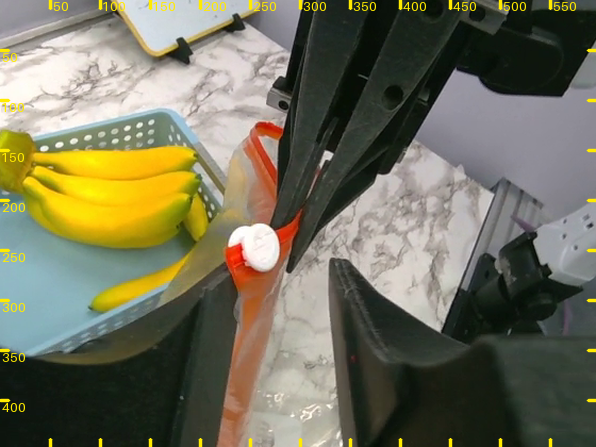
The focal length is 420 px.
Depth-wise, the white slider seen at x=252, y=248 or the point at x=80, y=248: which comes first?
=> the white slider seen at x=252, y=248
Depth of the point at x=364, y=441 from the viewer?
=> 2.8in
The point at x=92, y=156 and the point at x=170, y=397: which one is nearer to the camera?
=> the point at x=170, y=397
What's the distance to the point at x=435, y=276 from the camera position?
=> 23.7in
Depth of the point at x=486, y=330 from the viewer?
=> 22.2in
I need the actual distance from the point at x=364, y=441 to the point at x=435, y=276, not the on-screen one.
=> 22.2in
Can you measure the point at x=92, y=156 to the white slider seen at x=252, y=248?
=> 14.7in
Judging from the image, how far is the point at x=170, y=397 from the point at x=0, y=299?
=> 16.9in
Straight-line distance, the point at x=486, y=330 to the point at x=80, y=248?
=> 20.4in
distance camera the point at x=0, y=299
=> 15.9in
